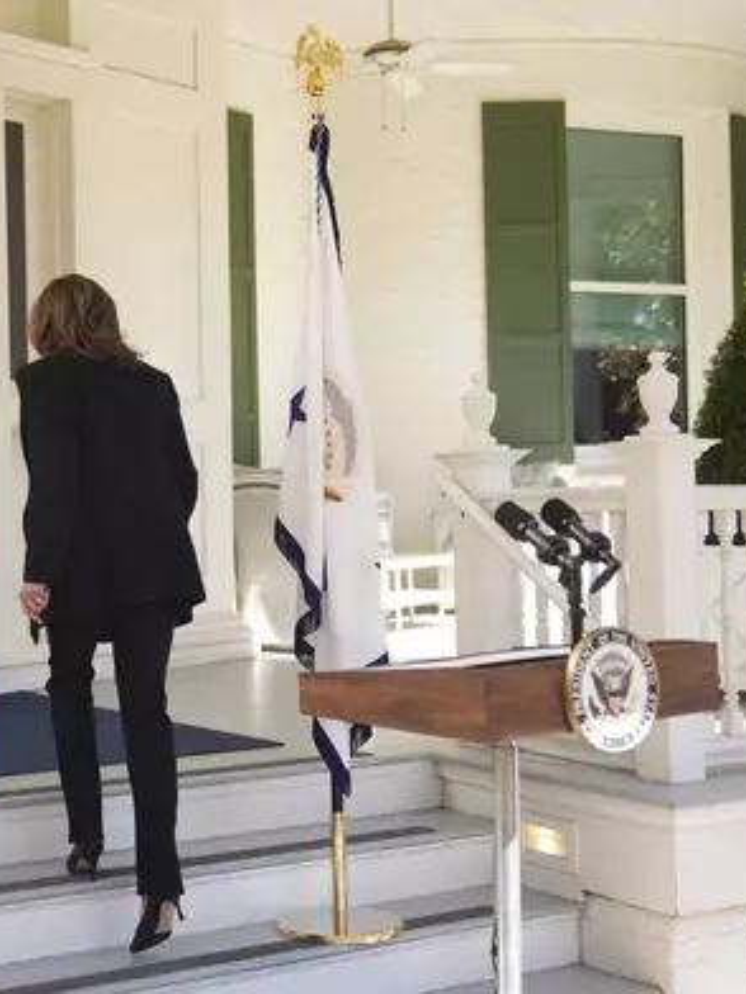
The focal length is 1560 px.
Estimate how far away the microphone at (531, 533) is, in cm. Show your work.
Opposite edges: (496, 508), (562, 562)
True span parallel to the image plane ≈ 19.2 cm
Span in pixels = √((562 - 496)² + (562 - 508)²) = 85 px
Depth = focal length × true span / span in pixels = 1560 × 19.2 / 85 = 352.4 cm
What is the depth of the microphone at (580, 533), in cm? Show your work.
Opposite edges: (543, 504), (619, 568)
True span parallel to the image plane ≈ 22.3 cm
Span in pixels = √((619 - 543)² + (568 - 504)²) = 99 px
Depth = focal length × true span / span in pixels = 1560 × 22.3 / 99 = 351.4 cm
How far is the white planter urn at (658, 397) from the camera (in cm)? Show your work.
Opposite edges: (658, 349), (658, 434)
True span parallel to the image plane ≈ 22.8 cm
Span in pixels = 434 - 349 = 85 px
Depth = focal length × true span / span in pixels = 1560 × 22.8 / 85 = 418.4 cm
